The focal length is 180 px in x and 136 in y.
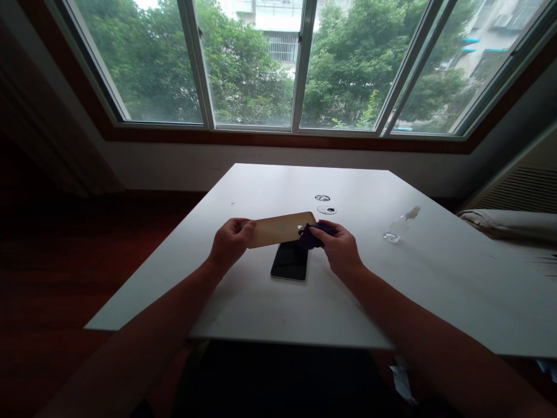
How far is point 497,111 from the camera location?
58.53 inches

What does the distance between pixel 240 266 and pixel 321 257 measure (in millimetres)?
188

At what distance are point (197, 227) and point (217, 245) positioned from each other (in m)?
0.221

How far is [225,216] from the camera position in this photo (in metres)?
0.583

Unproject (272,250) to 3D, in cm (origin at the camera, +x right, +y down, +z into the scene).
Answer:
(-1.6, 13.6, 44.2)

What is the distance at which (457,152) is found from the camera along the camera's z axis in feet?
6.375

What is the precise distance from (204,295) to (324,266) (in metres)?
0.252

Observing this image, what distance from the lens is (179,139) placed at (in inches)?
72.75

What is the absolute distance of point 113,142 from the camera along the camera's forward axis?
64.96 inches

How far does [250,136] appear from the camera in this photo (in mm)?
1846

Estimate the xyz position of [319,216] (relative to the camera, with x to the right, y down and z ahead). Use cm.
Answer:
(13.3, 3.2, 59.4)

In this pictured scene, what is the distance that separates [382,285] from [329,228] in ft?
0.528

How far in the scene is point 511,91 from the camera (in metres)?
1.396

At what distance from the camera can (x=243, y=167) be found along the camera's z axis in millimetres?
1024

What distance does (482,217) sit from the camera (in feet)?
3.856

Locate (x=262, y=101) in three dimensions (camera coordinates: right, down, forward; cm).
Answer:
(-55.5, -481.2, 608.6)
